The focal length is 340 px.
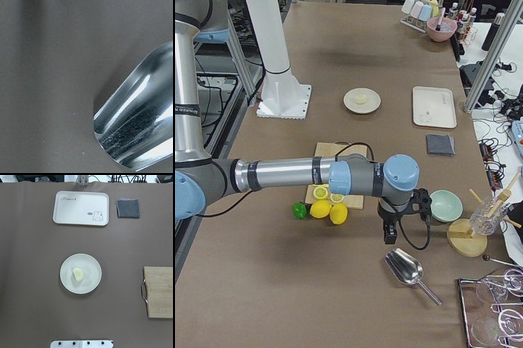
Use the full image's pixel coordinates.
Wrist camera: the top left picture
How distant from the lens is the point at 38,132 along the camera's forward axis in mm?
360

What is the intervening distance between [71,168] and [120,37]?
14.8cm

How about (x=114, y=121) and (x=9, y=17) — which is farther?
(x=9, y=17)

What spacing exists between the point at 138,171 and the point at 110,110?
75 mm

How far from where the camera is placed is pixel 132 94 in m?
0.337

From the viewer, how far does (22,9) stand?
1.202ft

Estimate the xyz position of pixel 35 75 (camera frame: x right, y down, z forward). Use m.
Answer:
(-0.054, -0.011, 0.363)

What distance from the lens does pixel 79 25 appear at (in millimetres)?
366

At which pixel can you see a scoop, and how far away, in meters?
(168, 103), 0.337 meters

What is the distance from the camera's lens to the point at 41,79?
36.3 cm

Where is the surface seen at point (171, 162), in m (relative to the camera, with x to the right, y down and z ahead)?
(0.090, 0.080, 0.361)

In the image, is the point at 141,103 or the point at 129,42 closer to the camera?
the point at 141,103

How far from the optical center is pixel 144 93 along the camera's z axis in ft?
1.106

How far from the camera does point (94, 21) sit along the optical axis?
366 millimetres

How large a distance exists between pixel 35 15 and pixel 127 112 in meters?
0.142

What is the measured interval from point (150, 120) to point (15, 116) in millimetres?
140

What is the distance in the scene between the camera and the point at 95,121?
348 millimetres
